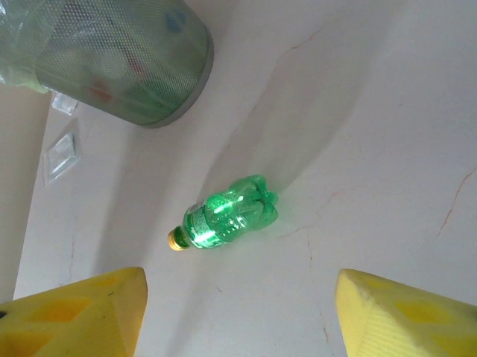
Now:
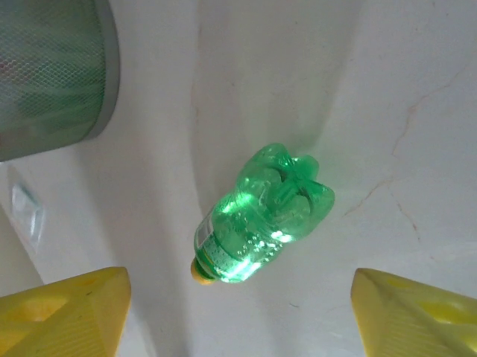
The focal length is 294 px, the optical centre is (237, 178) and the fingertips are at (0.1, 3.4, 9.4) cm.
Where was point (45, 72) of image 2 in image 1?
[154, 83]
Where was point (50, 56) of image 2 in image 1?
[162, 78]
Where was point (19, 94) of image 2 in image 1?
[136, 85]
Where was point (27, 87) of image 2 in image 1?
[142, 85]
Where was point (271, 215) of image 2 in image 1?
[241, 205]
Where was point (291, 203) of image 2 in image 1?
[254, 202]
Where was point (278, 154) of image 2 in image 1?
[261, 181]
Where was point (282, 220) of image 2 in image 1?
[246, 210]
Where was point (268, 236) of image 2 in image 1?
[235, 217]
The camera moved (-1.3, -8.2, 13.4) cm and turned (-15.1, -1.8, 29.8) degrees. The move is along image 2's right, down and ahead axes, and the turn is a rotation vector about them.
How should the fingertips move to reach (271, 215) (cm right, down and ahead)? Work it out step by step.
In image 1: (241, 205)
Lens distortion: small
Corrected for the turn = (241, 205) rotated by (15.1, 1.8, -29.8) degrees = (243, 122)
Shift in y = 122 - 215 = -93 px
Pixels from centre = 122 - 178 = -56 px
Depth = (focal length * move down - pixels from centre * move ahead) / shift = (294 * (-8.2) - (-56) * 13.4) / (-93) = (-2410.8 - (-750.4)) / (-93) = -1660.4 / (-93) = 17.9 cm
Right of the camera = (x - centre x) * depth / focal length = (271 - 237) * 17.9 / 294 = 2.1 cm
Down from the camera = (y - centre y) * depth / focal length = (215 - 178) * 17.9 / 294 = 2.3 cm
Offset = (right, down, depth) - fingertips = (2.1, 2.3, 17.9) - (0.1, 3.4, 9.4) = (2.0, -1.1, 8.5) cm
Between the fingers? no
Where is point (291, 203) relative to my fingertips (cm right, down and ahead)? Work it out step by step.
In image 1: (254, 202)
Lens distortion: small
Corrected for the turn = (254, 202) rotated by (15.1, 1.8, -29.8) degrees = (253, 113)
Shift in y = 113 - 203 = -90 px
Pixels from centre = 113 - 178 = -65 px
Depth = (focal length * move down - pixels from centre * move ahead) / shift = (294 * (-8.2) - (-65) * 13.4) / (-90) = (-2410.8 - (-871)) / (-90) = -1539.8 / (-90) = 17.1 cm
Right of the camera = (x - centre x) * depth / focal length = (291 - 237) * 17.1 / 294 = 3.1 cm
Down from the camera = (y - centre y) * depth / focal length = (203 - 178) * 17.1 / 294 = 1.5 cm
Offset = (right, down, depth) - fingertips = (3.1, 1.5, 17.1) - (0.1, 3.4, 9.4) = (3.0, -1.9, 7.7) cm
Between the fingers? no
